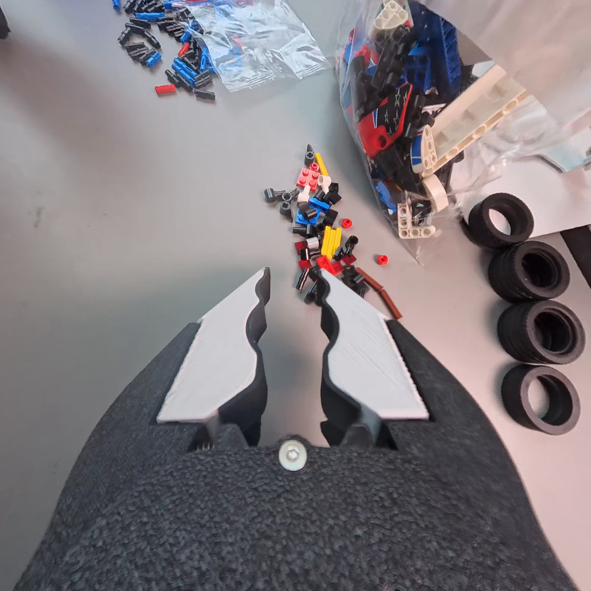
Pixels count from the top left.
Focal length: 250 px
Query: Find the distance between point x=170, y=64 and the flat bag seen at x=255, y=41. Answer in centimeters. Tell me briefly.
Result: I get 7.9 cm.
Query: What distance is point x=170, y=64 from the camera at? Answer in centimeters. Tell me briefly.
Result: Close to 21.3 cm.
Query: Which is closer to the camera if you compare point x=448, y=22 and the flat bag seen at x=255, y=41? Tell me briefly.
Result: Point x=448, y=22 is nearer.
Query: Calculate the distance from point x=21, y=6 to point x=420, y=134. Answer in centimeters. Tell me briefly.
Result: I get 34.9 cm.
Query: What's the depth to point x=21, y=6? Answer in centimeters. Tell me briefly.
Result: The depth is 21.2 cm.
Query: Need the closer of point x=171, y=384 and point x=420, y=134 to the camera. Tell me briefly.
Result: Going with point x=171, y=384.
